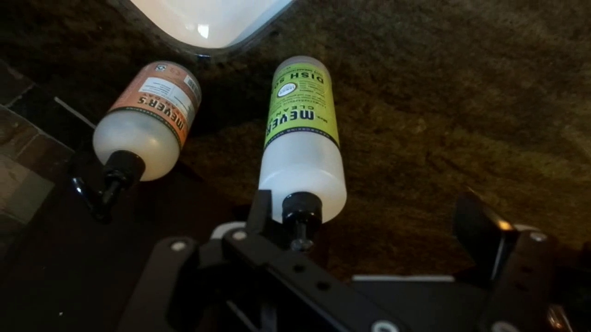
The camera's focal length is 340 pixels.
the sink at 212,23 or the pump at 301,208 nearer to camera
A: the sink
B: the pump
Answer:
B
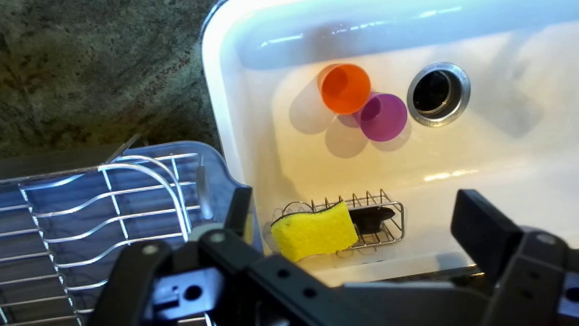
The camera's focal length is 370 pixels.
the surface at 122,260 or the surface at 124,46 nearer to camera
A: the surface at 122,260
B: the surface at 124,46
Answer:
A
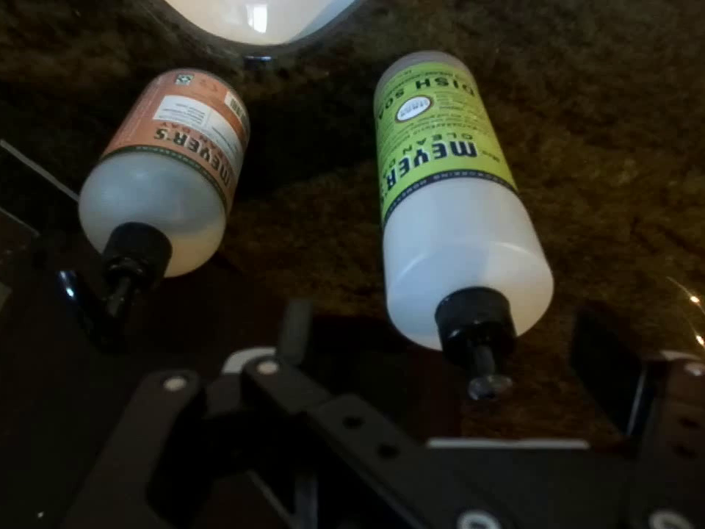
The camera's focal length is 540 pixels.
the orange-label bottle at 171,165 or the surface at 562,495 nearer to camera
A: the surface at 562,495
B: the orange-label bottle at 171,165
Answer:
A
